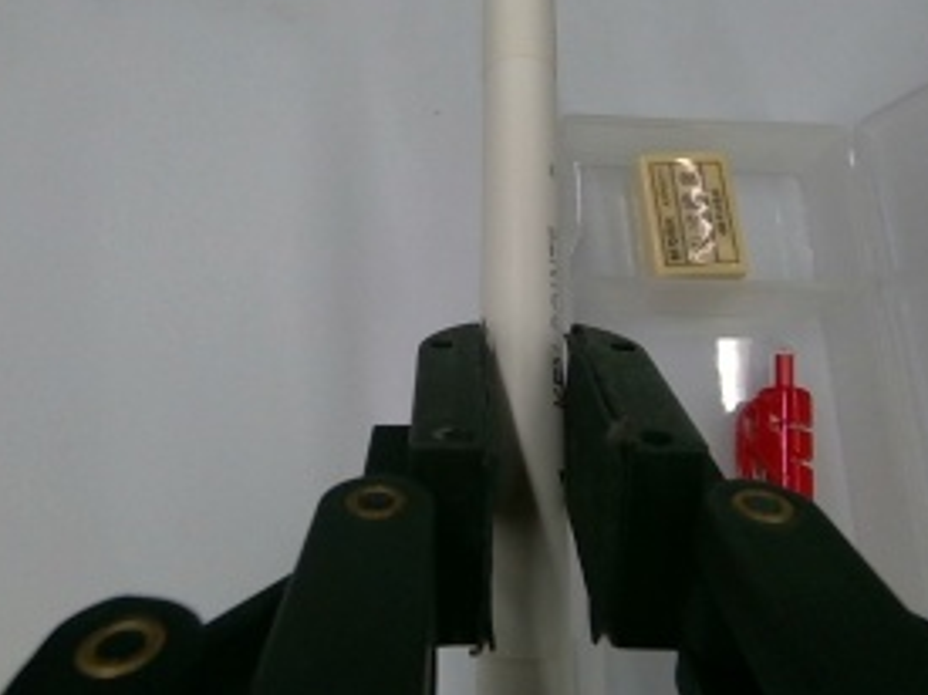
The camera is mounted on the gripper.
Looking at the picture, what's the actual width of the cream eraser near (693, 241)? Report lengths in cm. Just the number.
2.3

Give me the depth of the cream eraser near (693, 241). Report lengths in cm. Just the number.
17.2

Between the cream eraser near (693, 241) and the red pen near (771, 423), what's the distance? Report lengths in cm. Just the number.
4.5

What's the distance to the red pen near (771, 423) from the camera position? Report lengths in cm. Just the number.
16.2

